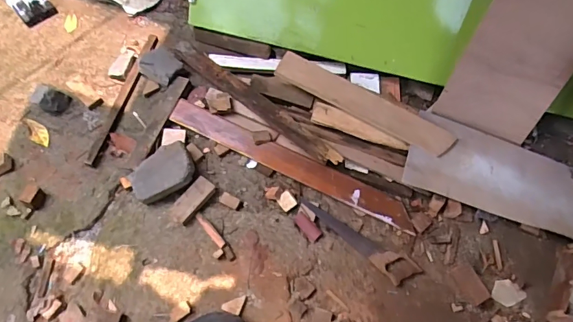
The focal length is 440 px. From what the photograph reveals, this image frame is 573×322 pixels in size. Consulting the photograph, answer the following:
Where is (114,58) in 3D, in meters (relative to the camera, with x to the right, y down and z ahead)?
(-0.646, -0.384, 1.669)

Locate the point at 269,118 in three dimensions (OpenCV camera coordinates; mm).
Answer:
(-58, -143, 1484)

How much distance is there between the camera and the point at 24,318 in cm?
131.0

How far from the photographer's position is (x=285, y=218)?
4.670 feet

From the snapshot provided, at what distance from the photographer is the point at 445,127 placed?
4.702 ft

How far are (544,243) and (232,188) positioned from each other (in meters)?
1.00

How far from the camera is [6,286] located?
4.415ft

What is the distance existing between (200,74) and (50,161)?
0.58 m

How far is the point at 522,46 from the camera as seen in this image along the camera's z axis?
134.6 centimetres

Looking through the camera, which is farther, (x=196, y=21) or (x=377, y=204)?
(x=196, y=21)

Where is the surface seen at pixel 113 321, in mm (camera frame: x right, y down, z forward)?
(-498, 461, 1279)

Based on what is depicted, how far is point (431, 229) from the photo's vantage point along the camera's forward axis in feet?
4.58

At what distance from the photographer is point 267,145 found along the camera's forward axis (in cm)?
148.7

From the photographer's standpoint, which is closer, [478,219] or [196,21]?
[478,219]

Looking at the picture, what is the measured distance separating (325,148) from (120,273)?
741 mm

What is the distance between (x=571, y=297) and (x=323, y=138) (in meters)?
0.84

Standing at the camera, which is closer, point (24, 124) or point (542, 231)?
point (542, 231)

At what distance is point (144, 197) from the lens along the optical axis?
1.37 meters

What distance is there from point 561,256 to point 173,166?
124.0cm

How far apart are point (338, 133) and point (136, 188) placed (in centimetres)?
67.5

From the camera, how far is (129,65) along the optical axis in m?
1.61
